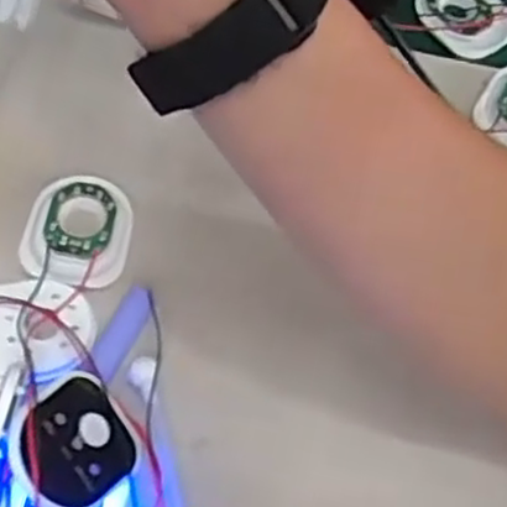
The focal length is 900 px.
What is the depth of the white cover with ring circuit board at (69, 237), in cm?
41.8
